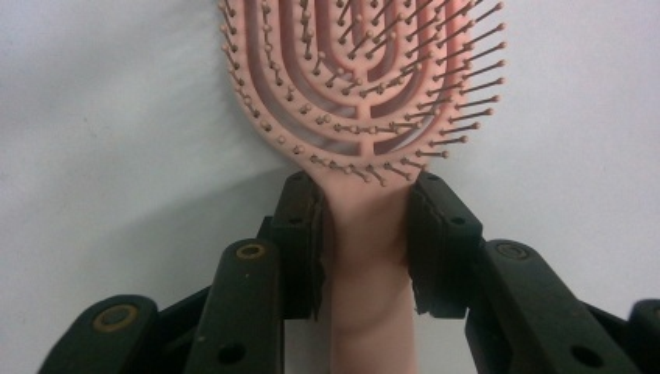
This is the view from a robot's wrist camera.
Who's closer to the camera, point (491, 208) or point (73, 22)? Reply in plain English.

It's point (73, 22).

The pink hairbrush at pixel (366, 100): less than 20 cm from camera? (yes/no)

Yes.

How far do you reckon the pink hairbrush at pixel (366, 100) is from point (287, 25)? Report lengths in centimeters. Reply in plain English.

Looks like 2.6 cm.

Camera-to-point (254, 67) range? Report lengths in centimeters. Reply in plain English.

Depth: 8.2 cm.

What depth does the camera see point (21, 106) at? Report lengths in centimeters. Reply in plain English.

Somewhere near 9.4 cm.

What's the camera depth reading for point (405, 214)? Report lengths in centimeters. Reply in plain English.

About 8.8 cm from the camera.

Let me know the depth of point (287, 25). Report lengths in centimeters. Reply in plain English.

About 8.1 cm.

